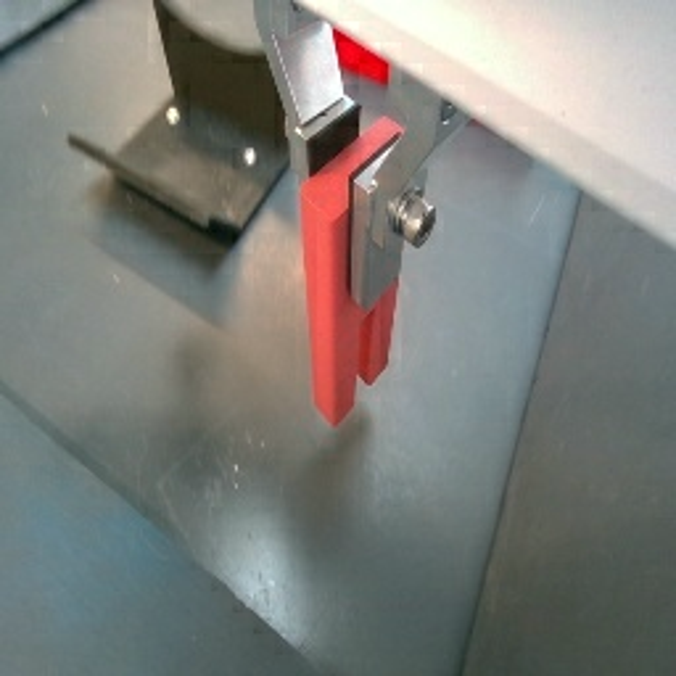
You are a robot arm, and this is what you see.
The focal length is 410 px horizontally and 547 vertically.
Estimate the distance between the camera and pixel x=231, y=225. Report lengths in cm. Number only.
28.0
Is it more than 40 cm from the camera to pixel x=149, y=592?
no
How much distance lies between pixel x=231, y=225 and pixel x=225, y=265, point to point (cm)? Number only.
2.1
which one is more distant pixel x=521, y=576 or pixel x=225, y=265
pixel x=225, y=265
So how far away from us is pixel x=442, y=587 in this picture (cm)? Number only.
20.4
